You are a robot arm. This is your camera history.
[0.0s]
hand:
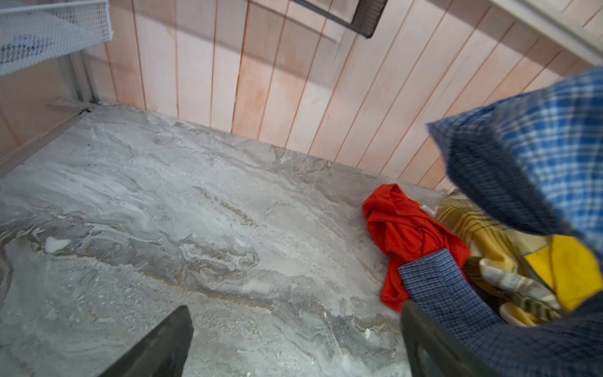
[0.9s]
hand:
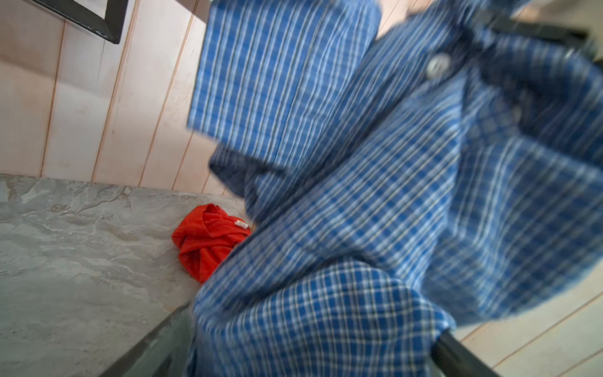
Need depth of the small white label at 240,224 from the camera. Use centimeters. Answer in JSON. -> {"value_cm": 43.7}
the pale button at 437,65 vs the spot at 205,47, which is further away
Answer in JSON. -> {"value": "pale button at 437,65"}
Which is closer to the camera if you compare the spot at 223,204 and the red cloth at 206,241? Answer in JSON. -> {"value": "red cloth at 206,241"}
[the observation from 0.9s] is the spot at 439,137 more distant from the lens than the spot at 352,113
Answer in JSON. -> {"value": false}
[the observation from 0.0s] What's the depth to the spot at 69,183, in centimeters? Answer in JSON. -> {"value_cm": 28.3}
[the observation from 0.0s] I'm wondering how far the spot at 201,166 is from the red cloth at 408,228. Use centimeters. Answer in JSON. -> {"value_cm": 38.9}
